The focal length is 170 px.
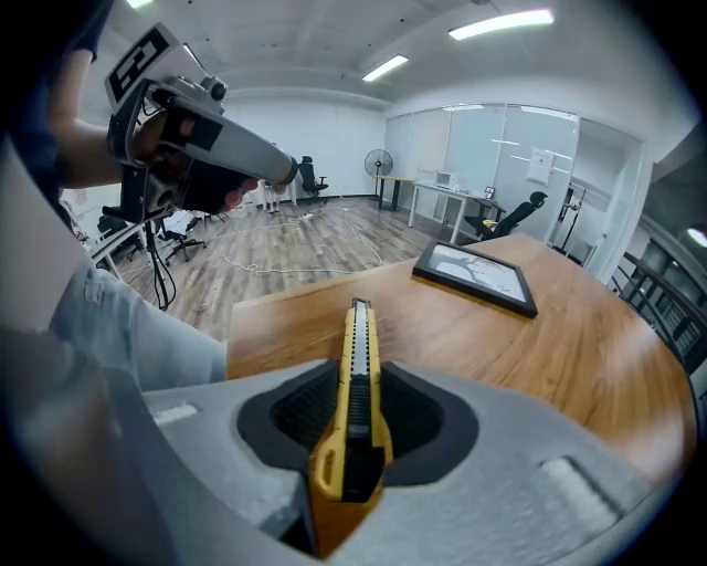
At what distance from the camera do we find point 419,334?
171 millimetres

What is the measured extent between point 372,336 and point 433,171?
3058mm

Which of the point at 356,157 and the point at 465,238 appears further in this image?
the point at 356,157

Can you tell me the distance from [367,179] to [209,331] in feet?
17.371

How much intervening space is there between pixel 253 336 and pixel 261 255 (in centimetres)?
202.0

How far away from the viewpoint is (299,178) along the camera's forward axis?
3992 millimetres

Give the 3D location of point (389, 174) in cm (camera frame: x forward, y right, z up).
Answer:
(441.0, 96.8, 311.0)

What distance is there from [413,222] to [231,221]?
3.814 meters

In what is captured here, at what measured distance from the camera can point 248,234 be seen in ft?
7.801

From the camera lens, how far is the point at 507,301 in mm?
191

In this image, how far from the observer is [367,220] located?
303.8 centimetres

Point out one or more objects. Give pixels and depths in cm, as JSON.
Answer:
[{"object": "utility knife", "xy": [357, 387], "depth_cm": 10.0}]

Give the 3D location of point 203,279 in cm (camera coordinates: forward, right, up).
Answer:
(142.7, -165.6, -0.2)

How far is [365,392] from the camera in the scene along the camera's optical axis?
9.8cm

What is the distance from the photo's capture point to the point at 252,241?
7.181 feet

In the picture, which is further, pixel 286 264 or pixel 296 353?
pixel 286 264

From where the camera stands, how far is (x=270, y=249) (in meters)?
2.000

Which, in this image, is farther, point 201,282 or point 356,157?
point 356,157
